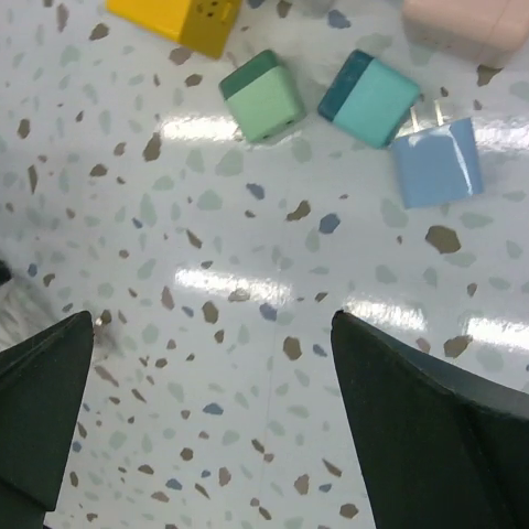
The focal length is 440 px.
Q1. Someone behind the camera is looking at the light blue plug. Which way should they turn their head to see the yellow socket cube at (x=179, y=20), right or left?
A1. left

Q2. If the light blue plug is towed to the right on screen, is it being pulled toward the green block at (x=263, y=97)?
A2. no

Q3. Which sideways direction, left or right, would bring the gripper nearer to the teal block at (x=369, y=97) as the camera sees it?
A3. right

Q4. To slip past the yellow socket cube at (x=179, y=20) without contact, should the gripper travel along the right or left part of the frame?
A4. right

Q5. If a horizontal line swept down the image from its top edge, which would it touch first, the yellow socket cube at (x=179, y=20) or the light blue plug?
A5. the yellow socket cube

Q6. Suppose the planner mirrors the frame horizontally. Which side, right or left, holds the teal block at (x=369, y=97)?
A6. left

